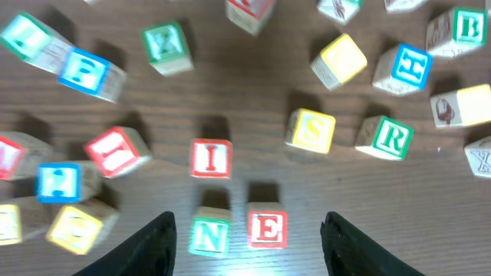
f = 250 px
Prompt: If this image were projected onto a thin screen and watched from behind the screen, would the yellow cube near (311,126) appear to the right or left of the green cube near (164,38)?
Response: left

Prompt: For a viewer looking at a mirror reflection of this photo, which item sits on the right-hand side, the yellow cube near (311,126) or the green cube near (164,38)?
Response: the green cube

